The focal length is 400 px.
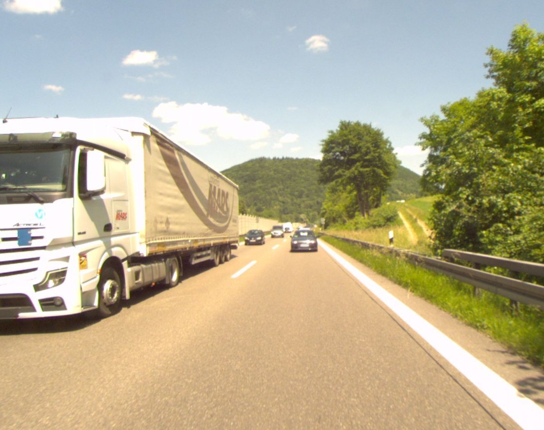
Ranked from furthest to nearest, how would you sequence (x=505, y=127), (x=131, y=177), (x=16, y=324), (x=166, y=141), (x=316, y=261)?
(x=316, y=261) > (x=505, y=127) > (x=166, y=141) > (x=131, y=177) > (x=16, y=324)

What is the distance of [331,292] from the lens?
10.0 meters

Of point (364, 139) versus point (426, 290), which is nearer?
point (426, 290)

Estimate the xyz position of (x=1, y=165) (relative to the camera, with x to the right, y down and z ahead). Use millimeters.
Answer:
(-5146, -938, 8192)

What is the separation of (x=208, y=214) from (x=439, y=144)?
528 inches

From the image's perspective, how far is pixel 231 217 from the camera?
19.9m

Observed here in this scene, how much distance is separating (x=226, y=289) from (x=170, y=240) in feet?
6.57

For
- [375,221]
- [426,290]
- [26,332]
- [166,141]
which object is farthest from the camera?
[375,221]

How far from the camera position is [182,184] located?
39.4ft

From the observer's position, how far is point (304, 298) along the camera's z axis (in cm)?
933

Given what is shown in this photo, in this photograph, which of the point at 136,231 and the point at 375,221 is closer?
the point at 136,231

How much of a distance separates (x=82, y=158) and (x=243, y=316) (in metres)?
3.90

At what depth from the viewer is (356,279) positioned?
12.2 m

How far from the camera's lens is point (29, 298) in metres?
6.36

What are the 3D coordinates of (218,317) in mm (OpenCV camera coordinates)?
(-990, 1962, 7682)

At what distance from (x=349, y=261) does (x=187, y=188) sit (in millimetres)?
8647

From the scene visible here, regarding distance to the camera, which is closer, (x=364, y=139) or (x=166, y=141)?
(x=166, y=141)

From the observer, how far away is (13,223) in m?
6.40

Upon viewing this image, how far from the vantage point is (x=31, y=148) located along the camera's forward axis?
6728 millimetres

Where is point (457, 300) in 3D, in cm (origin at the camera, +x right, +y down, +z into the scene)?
(351, 161, 727)

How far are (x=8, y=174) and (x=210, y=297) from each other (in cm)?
492

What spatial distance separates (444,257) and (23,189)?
8745mm

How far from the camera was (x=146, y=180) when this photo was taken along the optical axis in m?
9.44
